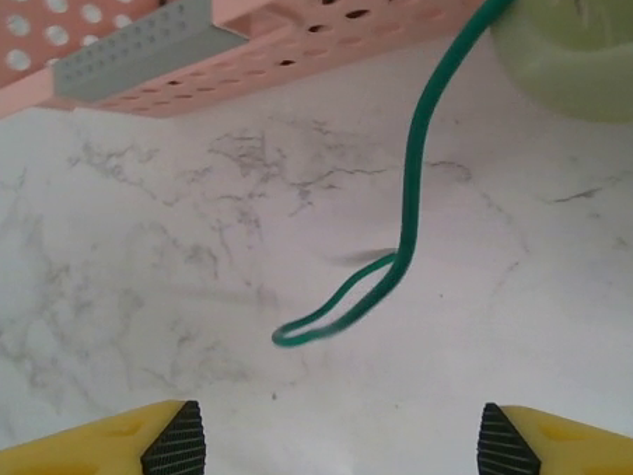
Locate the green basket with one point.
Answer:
[619,34]

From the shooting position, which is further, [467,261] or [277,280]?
[277,280]

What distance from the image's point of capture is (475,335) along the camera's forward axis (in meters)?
0.174

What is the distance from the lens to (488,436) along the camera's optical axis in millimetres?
89

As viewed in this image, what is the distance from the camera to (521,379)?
16.4cm

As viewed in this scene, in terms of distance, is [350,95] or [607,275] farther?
[350,95]

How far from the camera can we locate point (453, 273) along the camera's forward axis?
7.04 inches

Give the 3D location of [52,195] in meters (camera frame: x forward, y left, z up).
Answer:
(0.366, 0.172, 0.028)

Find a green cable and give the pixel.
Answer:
(418, 139)

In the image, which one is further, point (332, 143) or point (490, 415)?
point (332, 143)

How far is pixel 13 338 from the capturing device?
40.4 cm

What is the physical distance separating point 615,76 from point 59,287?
0.356 metres

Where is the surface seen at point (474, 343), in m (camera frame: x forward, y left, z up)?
(0.174, -0.050, -0.034)

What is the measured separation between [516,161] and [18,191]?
0.360 m

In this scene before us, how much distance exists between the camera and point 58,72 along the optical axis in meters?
0.178

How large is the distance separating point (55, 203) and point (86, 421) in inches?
5.40

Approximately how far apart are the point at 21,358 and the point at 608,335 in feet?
1.251

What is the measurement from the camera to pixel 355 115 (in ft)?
0.672

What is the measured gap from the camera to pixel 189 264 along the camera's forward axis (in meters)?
0.270
